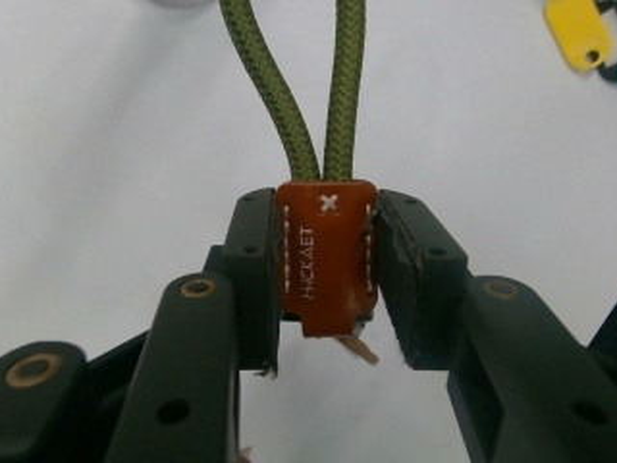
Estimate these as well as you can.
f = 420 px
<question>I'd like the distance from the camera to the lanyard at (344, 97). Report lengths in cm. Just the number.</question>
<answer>9.3</answer>
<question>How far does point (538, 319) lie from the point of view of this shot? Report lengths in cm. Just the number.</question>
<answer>6.8</answer>
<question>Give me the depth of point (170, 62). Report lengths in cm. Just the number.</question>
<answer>22.2</answer>
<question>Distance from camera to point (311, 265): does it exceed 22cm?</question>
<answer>No.</answer>
